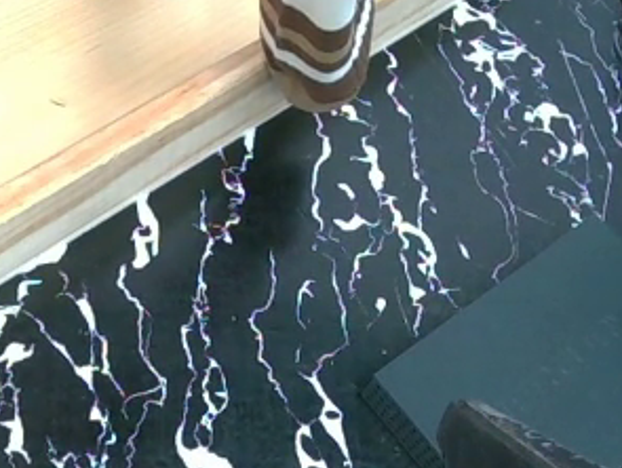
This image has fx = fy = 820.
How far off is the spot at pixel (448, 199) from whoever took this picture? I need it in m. 0.462m
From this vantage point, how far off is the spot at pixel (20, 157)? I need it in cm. 41.0cm
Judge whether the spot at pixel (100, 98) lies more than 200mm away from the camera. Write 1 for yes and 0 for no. 1
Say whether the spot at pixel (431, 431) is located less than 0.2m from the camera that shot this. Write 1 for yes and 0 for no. 0
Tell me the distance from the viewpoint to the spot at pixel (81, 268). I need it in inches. 15.4in
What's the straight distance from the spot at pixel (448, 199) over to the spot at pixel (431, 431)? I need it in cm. 14.6cm
